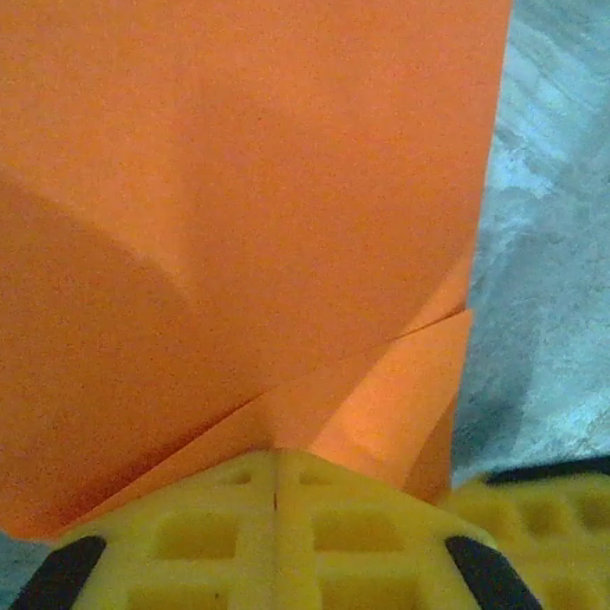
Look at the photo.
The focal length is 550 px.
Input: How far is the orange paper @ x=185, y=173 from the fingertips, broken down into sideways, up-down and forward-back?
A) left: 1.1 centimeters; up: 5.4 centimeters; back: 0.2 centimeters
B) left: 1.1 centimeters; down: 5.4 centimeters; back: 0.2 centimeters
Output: A
